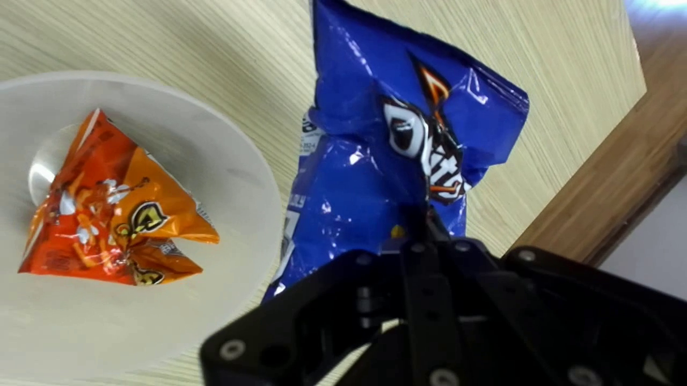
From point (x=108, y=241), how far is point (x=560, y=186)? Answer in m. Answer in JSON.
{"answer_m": 0.580}
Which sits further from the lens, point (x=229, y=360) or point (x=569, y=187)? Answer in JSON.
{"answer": "point (x=569, y=187)"}
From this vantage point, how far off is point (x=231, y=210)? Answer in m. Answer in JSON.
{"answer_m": 0.314}
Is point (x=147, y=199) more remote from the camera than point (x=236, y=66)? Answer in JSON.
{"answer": false}
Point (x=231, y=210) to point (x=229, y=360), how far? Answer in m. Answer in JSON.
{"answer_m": 0.244}
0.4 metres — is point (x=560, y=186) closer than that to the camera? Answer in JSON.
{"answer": false}
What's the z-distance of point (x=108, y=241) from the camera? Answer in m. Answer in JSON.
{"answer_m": 0.259}
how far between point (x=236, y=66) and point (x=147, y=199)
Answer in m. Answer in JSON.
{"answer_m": 0.119}
